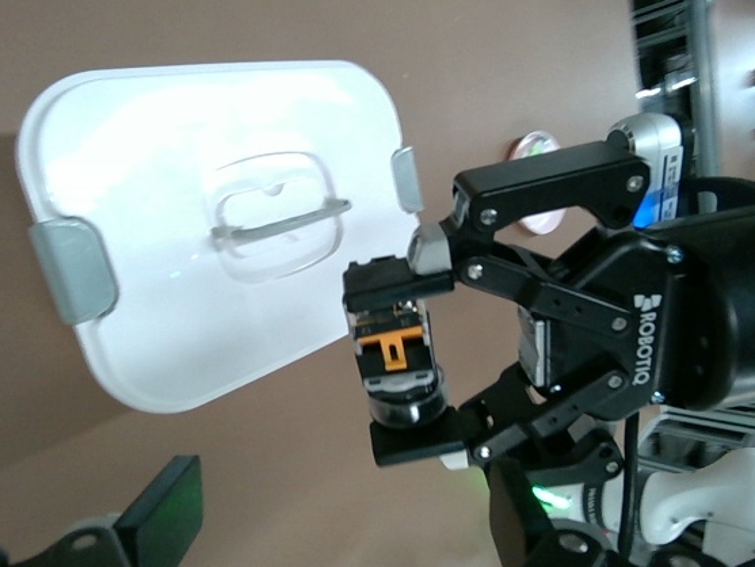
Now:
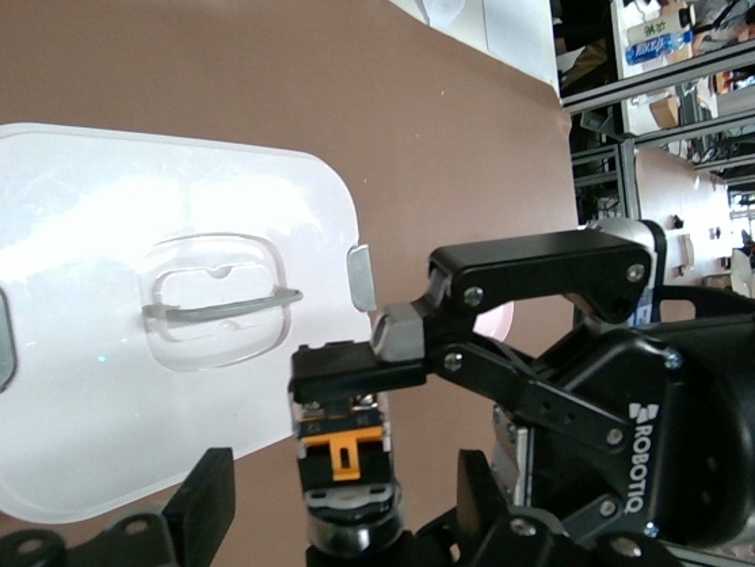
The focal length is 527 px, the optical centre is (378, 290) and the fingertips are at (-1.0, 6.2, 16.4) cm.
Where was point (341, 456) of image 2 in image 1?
[390, 351]
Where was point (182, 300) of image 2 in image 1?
[244, 220]
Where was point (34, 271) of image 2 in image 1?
[118, 208]
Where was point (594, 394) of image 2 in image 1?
[602, 289]
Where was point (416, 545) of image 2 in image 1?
[458, 417]
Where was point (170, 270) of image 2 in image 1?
[230, 193]
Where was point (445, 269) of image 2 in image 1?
[464, 193]
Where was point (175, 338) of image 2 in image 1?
[242, 254]
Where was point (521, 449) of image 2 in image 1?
[539, 338]
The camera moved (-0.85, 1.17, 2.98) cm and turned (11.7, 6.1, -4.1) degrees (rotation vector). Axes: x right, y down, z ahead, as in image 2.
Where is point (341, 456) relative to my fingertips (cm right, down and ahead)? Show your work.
Same point in image 1: (390, 351)
Lens distortion: small
Corrected for the turn = (390, 351) rotated by (-11.7, -6.1, 4.1) degrees = (324, 463)
Parallax in x = 324 - 341 = -17 px
Pixels from centre = 324 - 378 = -54 px
Depth = (focal length * move right - pixels from centre * move ahead) / parallax = (527 * (-0.85) - (-54) * 2.98) / (-17) = (-447.95 - (-160.92)) / (-17) = -287.03 / (-17) = 16.9 cm
Right of the camera = (x - centre x) * depth / focal length = (341 - 378) * 16.9 / 527 = -1.2 cm
Down from the camera = (y - centre y) * depth / focal length = (456 - 290) * 16.9 / 527 = 5.3 cm
Offset = (right, down, depth) - fingertips = (-1.2, 5.3, 16.9) - (-1.0, 6.2, 16.4) = (-0.2, -0.9, 0.5) cm
Between the fingers? maybe
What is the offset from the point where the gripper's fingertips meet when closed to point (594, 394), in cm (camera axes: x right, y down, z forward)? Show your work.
Same point in image 1: (602, 289)
Lens distortion: small
Corrected for the turn = (602, 289) rotated by (-11.7, -6.1, 4.1) degrees = (538, 410)
Parallax in x = 538 - 594 = -56 px
Pixels from centre = 538 - 378 = 160 px
Depth = (focal length * move right - pixels from centre * move ahead) / parallax = (527 * (-0.85) - 160 * 2.98) / (-56) = (-447.95 - 476.8) / (-56) = -924.75 / (-56) = 16.5 cm
Right of the camera = (x - centre x) * depth / focal length = (594 - 378) * 16.5 / 527 = 6.8 cm
Down from the camera = (y - centre y) * depth / focal length = (394 - 290) * 16.5 / 527 = 3.3 cm
Offset = (right, down, depth) - fingertips = (6.8, 3.3, 16.5) - (-1.0, 6.2, 16.4) = (7.8, -2.9, 0.1) cm
Between the fingers? no
